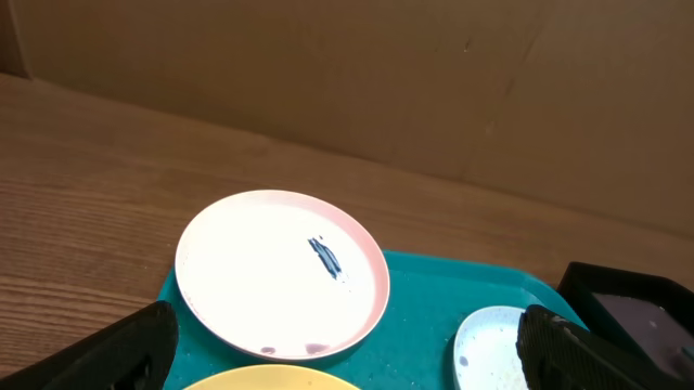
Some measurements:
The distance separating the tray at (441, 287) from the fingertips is 0.311 m.
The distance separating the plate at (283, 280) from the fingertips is 0.229 m.
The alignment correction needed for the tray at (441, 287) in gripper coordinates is 0.102 m to the right and 0.185 m down.
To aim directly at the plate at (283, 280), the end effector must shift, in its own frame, down.
